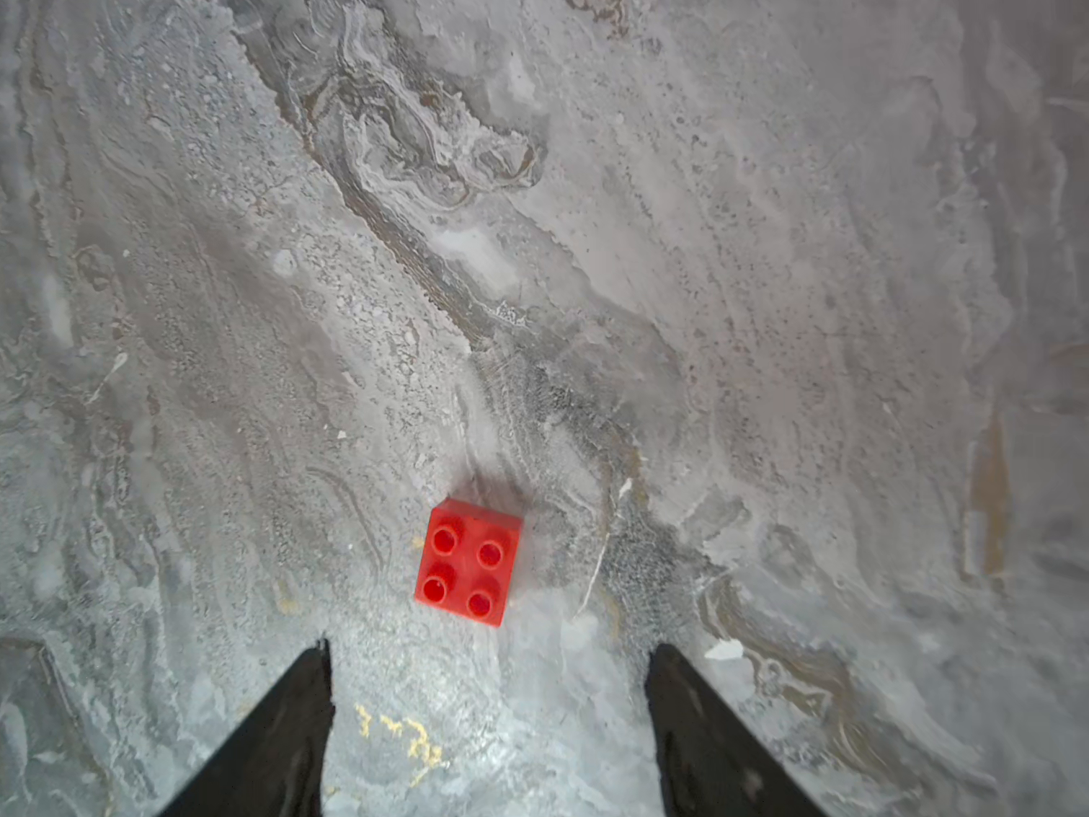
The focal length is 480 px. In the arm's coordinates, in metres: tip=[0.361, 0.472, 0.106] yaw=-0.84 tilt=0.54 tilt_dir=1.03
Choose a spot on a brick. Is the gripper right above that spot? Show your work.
Brick: at (468, 562)
Where the gripper would land: (535, 559)
Error right in the picture ≈ -0.021 m
Error up in the picture ≈ 0.004 m
Picture right, in the arm's axes = (cos(yaw), sin(yaw)) = (cos(-0.84), sin(-0.84)) = (0.667, -0.745)
Picture up, in the arm's axes = (-sin(yaw), cos(yaw)) = (0.745, 0.667)
Move = error right × picture right + error up × picture up = -0.021 × (0.667, -0.745) + 0.004 × (0.745, 0.667) = (-0.011, 0.018) m
Goal = tip + move = (0.361, 0.472) + (-0.011, 0.018) = (0.350, 0.490) m
Length of the move = √((-0.011)² + 0.018²) = 0.021 m
Lined up (within 0.02 m)? 0.021 ≥ 0.02, so no
